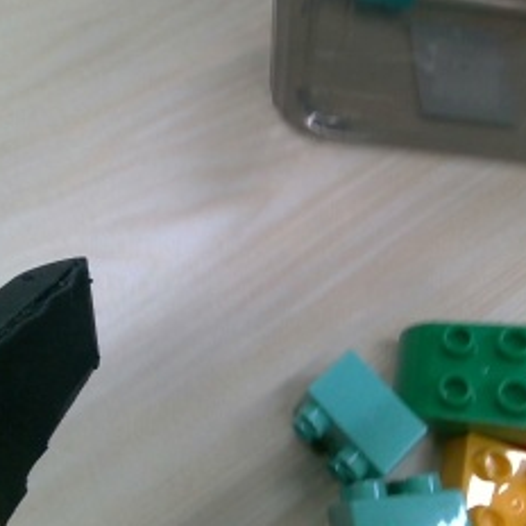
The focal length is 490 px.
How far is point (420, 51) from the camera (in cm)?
26.3
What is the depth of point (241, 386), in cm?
17.2
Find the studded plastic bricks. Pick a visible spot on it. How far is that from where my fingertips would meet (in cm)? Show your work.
Where the fingertips would meet: pixel (316, 286), depth ≈ 11.4 cm
Studded plastic bricks: pixel (472, 375), depth ≈ 14.8 cm
Ahead = object depth - fingertip depth = 14.8 - 11.4 = 3.4 cm
Right of the fingertips ≈ 5.0 cm
Down from the fingertips ≈ 2.9 cm
Straight-line distance = sqrt(ahead^2 + right^2 + down^2) = sqrt(3.4^2 + 5.0^2 + 2.9^2) = 6.7 cm
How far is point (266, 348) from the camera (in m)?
0.18
